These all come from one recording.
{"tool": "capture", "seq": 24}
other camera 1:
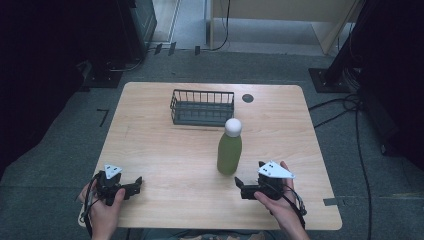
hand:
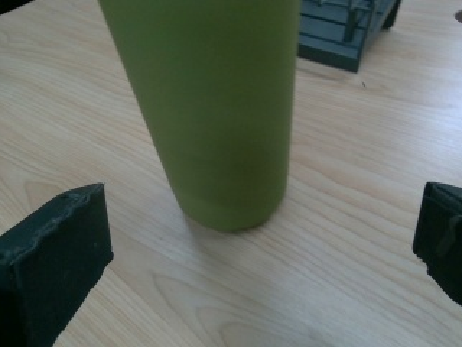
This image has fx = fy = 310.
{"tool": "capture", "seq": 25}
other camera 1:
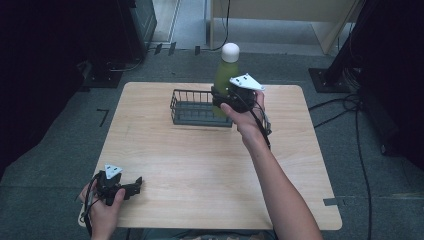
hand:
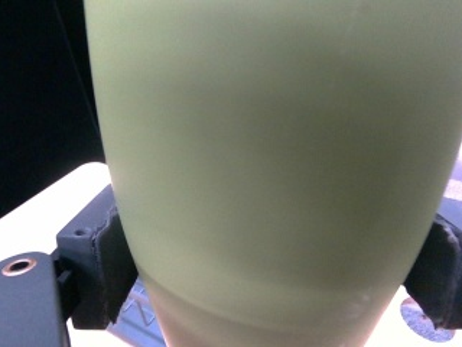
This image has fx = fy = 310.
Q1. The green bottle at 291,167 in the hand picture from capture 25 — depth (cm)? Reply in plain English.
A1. The depth is 4.7 centimeters.

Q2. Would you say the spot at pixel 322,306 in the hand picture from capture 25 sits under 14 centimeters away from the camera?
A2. Yep.

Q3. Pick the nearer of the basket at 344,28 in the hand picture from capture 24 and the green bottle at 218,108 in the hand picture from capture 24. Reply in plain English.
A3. The green bottle is closest.

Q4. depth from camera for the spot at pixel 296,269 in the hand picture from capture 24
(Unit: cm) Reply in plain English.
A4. About 16.7 centimeters from the camera.

